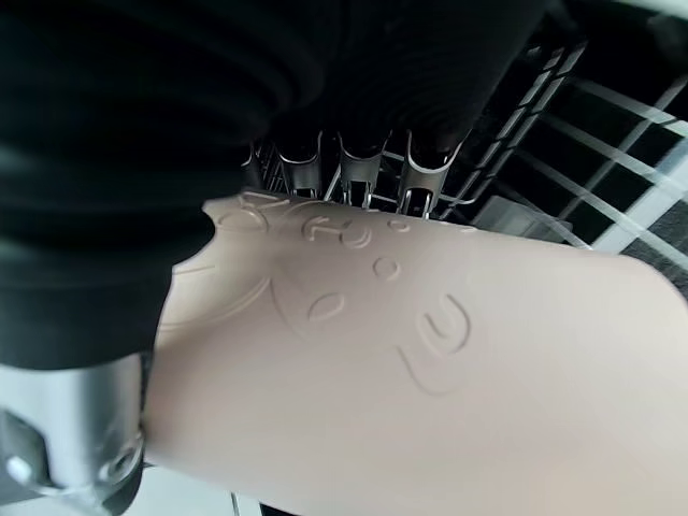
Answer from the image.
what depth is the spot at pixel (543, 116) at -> 273 millimeters
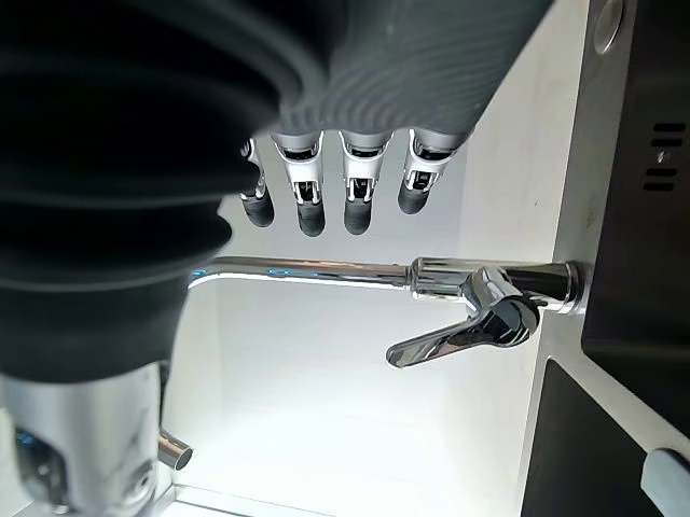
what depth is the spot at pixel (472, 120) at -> 92 millimeters
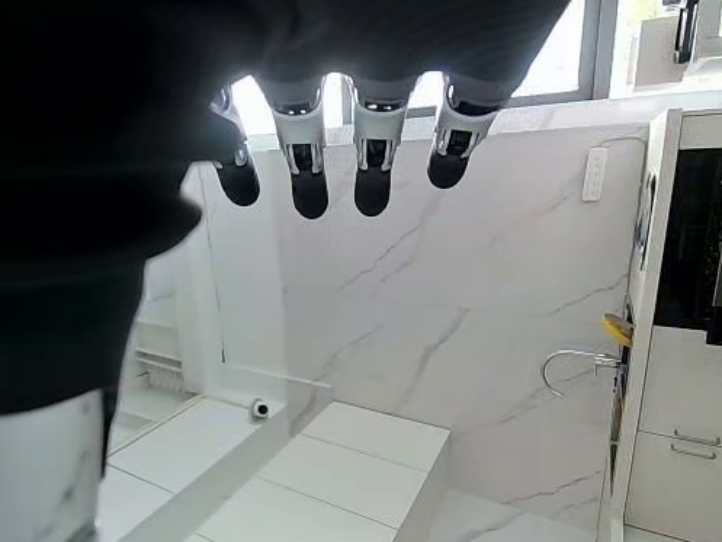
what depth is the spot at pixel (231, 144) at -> 70 millimeters
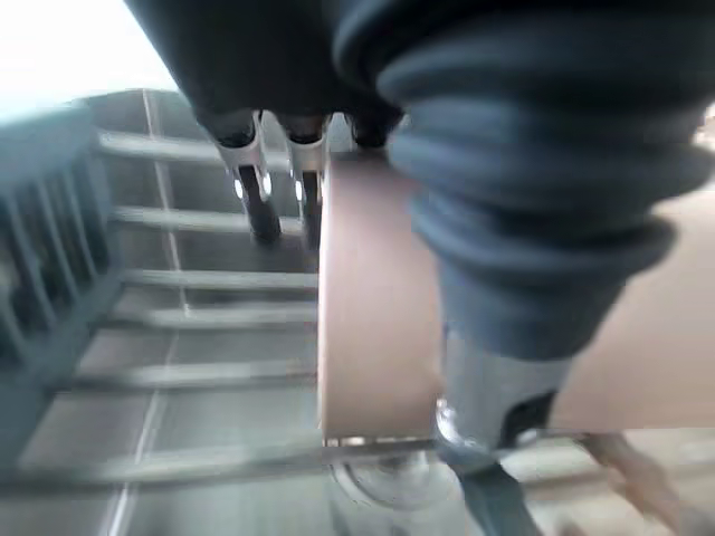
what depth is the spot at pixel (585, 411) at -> 95 millimeters
